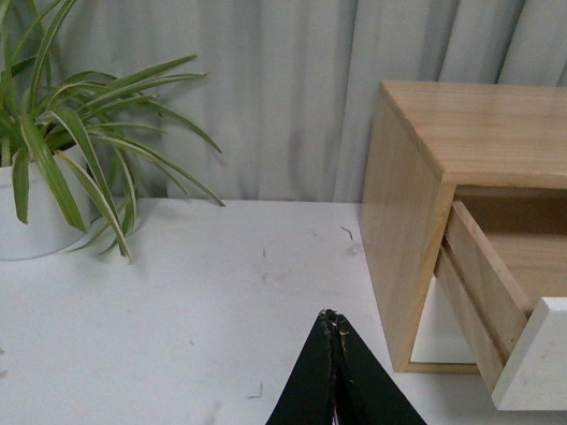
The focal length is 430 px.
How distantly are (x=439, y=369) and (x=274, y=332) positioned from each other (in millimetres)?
163

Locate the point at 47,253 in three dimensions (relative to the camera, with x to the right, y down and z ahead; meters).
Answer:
(-0.290, 0.051, 0.526)

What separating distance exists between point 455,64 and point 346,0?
0.158m

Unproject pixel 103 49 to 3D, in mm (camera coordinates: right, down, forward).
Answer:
(-231, -209, 554)

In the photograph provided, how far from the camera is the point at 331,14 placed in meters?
0.519

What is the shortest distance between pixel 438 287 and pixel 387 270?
3.84 inches

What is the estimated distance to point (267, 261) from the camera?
0.542 m

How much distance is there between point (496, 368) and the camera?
237 millimetres

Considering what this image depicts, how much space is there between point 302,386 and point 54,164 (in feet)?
1.430

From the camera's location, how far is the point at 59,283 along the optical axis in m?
0.488

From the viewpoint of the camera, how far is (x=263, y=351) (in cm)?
41.7

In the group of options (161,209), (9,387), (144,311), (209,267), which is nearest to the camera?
(9,387)

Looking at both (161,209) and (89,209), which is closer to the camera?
(89,209)

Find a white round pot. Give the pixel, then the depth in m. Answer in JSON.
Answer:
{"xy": [1, 210], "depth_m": 0.470}

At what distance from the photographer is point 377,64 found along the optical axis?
534 millimetres

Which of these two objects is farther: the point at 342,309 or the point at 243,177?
the point at 243,177

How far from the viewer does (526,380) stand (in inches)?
8.52

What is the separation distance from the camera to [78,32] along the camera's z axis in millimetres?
539
